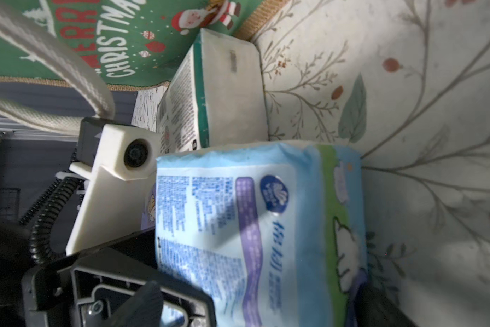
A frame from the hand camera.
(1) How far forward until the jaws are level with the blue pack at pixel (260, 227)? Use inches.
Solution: 0.3 in.
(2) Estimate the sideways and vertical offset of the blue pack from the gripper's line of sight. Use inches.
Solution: Left 0.0 in; up 1.0 in.
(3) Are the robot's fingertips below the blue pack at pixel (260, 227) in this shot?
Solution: Yes.
